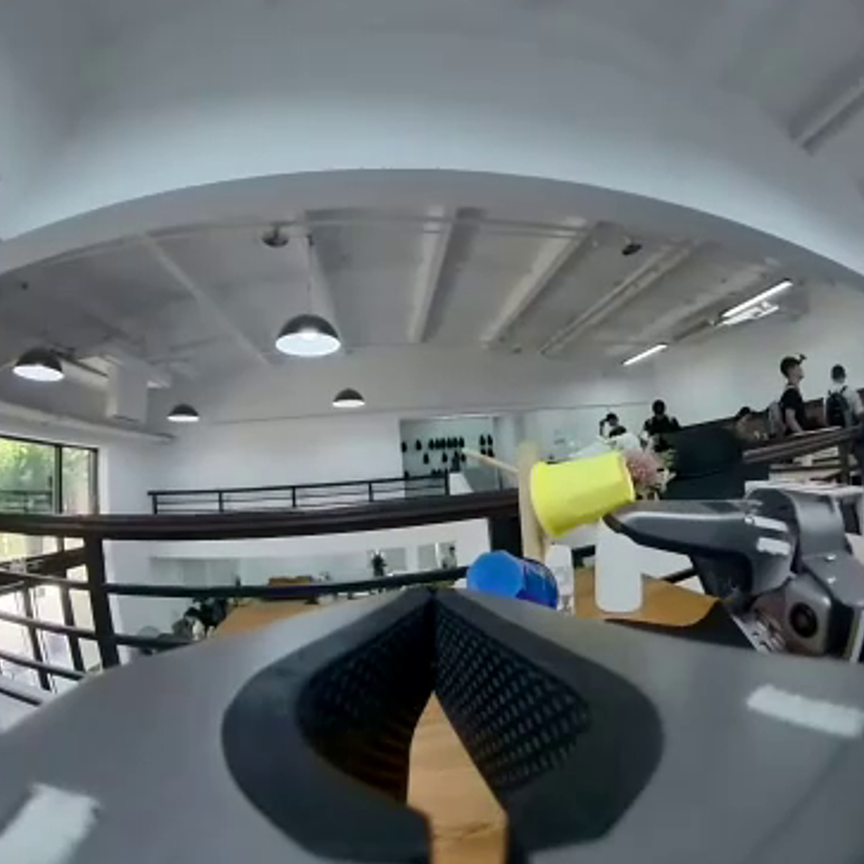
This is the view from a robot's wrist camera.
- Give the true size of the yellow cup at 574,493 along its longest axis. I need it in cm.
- around 8.2 centimeters
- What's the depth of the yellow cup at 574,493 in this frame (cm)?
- Close to 28.8 centimeters.
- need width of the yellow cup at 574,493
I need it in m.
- I'd put it at 0.056 meters.
